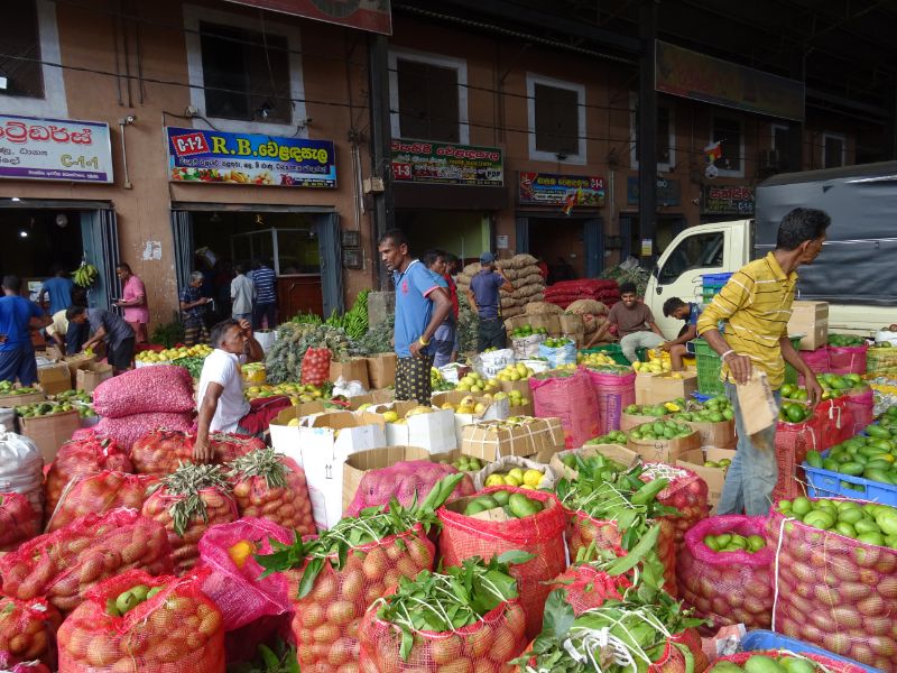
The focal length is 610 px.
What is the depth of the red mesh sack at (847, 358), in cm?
593.4
